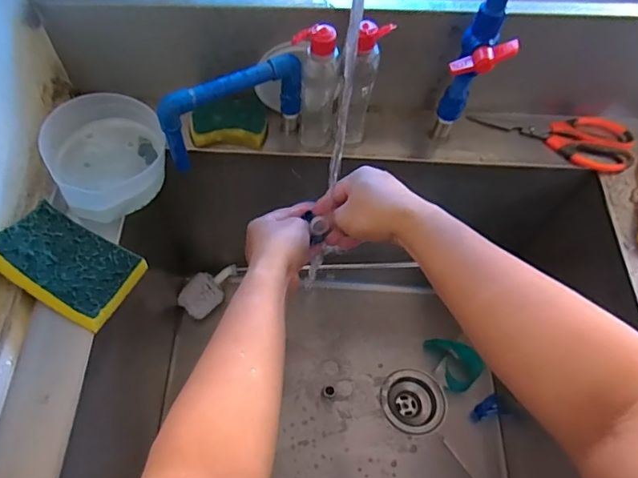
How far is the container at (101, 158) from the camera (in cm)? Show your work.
Endpoints: (101, 92), (101, 223)
True size ≈ 16.2 cm
Size in pixels = 223 - 92 = 131 px
Focal length ≈ 470 px
Distance = focal length * true size / size in pixels = 470 * 16.2 / 131 = 58.1 cm
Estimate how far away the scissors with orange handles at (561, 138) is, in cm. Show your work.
Endpoints: (465, 117), (633, 161)
True size ≈ 23.3 cm
Size in pixels = sqrt((633 - 465)^2 + (161 - 117)^2) = 174 px
Distance = focal length * true size / size in pixels = 470 * 23.3 / 174 = 62.9 cm
